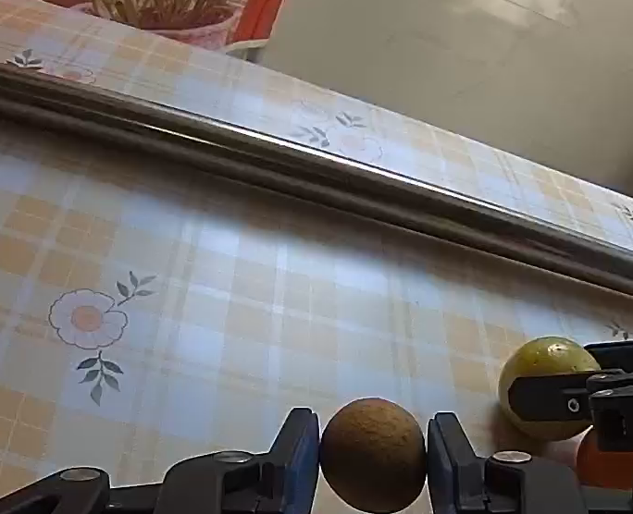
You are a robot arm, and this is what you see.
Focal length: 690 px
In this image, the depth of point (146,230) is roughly 30.8 cm.
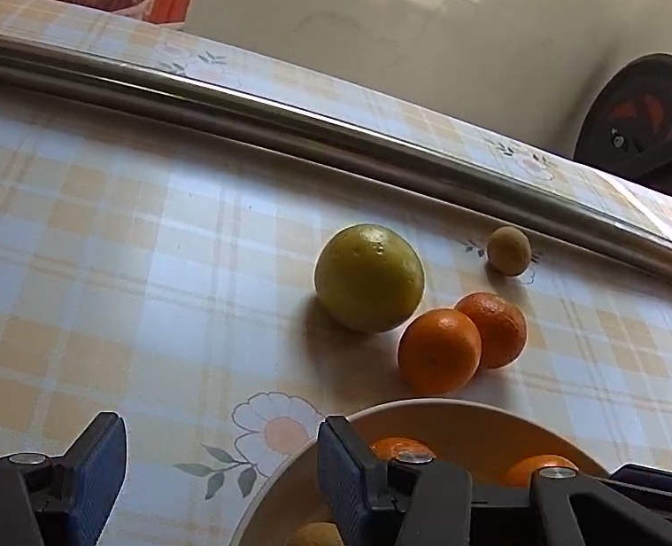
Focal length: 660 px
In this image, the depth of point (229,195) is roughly 32.9 cm.
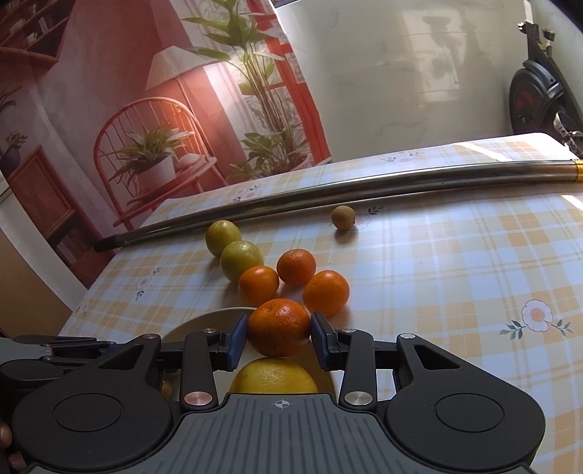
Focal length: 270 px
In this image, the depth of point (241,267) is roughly 27.4 cm.
